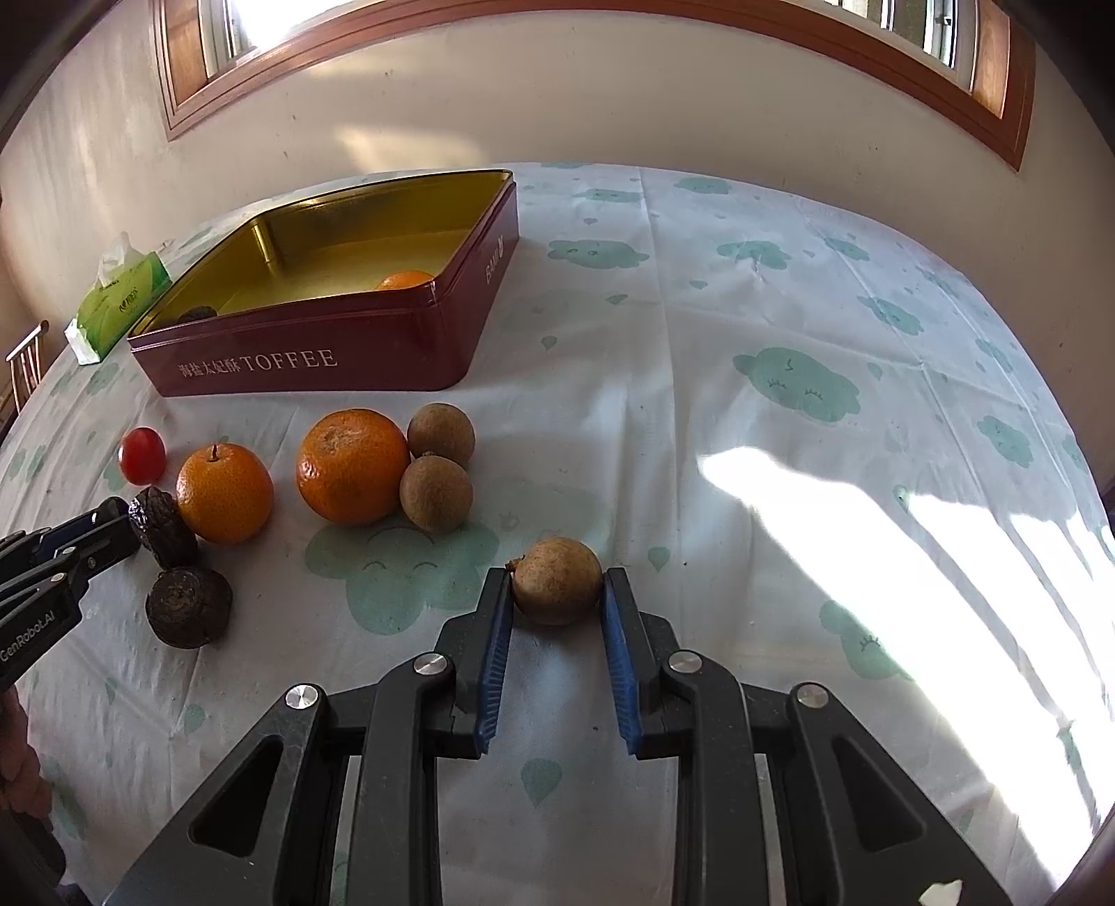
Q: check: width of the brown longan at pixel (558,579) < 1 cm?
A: no
